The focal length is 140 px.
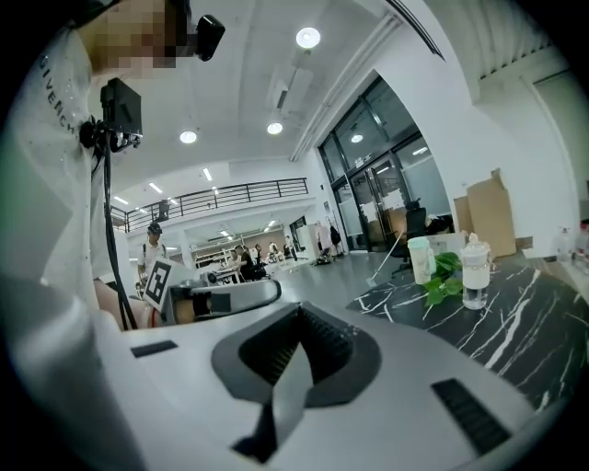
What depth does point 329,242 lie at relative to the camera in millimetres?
4754

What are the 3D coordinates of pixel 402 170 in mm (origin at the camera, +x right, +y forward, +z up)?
(2493, 2735, 1528)

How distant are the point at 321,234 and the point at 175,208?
18.102 ft

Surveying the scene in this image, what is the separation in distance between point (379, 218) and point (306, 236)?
274.1 cm

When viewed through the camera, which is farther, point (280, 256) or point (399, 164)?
point (280, 256)

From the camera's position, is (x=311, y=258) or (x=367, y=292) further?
(x=311, y=258)

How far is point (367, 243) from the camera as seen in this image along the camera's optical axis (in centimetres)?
413.3

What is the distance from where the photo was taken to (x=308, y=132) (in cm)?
434.4

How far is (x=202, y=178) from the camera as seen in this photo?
14.760ft

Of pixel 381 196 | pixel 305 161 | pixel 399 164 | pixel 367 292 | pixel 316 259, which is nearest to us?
pixel 367 292

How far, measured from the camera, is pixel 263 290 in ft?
0.494

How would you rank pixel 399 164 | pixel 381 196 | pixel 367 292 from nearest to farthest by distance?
pixel 367 292, pixel 399 164, pixel 381 196

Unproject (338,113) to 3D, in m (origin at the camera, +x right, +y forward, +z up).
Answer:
(1.204, 3.422, 3.715)

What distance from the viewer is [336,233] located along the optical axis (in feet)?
15.046

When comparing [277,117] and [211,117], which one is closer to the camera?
[211,117]

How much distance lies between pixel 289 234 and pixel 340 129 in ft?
14.865

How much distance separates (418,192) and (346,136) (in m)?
2.843

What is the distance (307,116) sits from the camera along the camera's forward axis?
3.958m

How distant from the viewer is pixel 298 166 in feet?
18.946

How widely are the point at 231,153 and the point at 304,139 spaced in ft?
9.151

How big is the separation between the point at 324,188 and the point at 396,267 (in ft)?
11.733

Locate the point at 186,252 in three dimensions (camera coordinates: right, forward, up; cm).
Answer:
(-380.9, 394.1, -62.9)

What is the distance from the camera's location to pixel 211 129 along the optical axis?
10.988 feet
